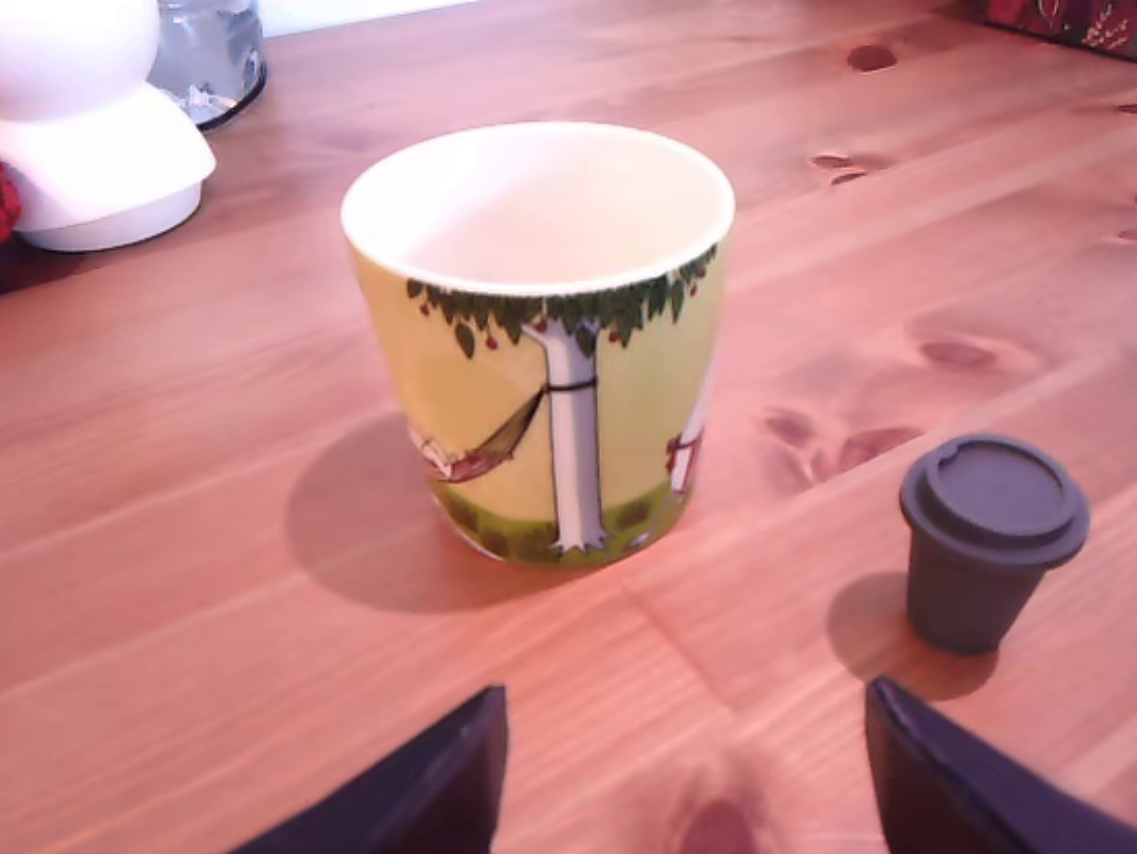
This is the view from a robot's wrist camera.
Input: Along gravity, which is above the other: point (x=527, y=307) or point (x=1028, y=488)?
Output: It's point (x=527, y=307).
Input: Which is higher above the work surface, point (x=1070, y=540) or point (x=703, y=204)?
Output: Point (x=703, y=204) is higher.
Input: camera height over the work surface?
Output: The camera is at 16.6 cm.
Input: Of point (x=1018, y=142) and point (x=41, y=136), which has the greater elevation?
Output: It's point (x=41, y=136).
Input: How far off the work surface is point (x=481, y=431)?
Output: Its height is 4.4 cm.
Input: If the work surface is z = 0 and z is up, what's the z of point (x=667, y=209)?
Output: It's 6.6 cm up.
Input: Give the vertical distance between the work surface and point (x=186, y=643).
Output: Its height is 0.0 cm.
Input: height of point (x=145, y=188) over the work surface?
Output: It's 2.1 cm up.
